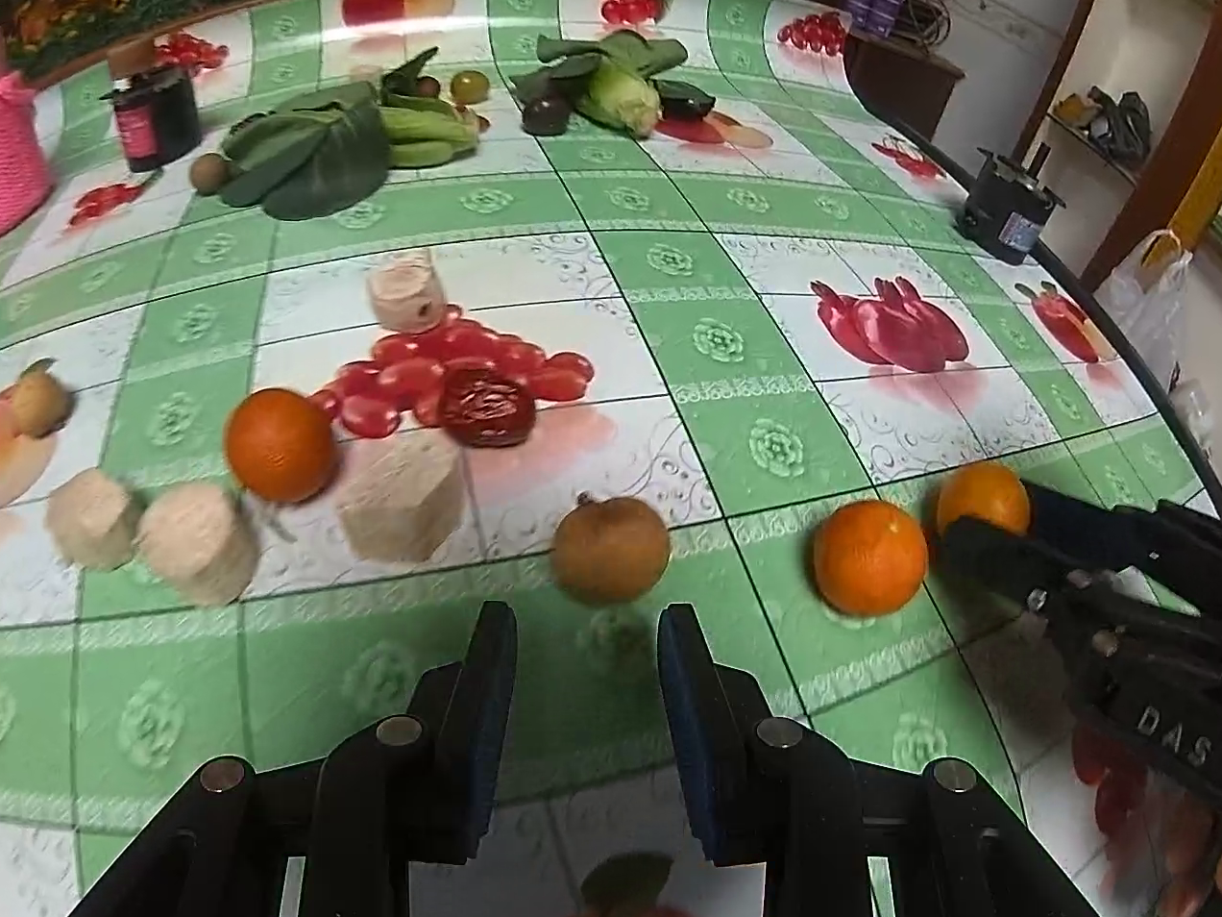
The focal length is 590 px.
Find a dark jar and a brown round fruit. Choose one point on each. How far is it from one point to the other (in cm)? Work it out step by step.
Dark jar: at (150, 99), depth ≈ 22.5 cm
Brown round fruit: at (609, 554), depth ≈ 13.1 cm
Gap across the image ≈ 36.0 cm
Depth gap = 22.5 - 13.1 = 9.4 cm
Straight-line distance = √(gap across the image² + depth gap²) = √(36.0² + 9.4²) = 37.2 cm
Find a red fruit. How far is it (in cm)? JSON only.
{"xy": [363, 415], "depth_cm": 17.0}
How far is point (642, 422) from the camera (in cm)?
18.1
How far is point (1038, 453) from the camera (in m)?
0.20
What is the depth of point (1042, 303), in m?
0.29
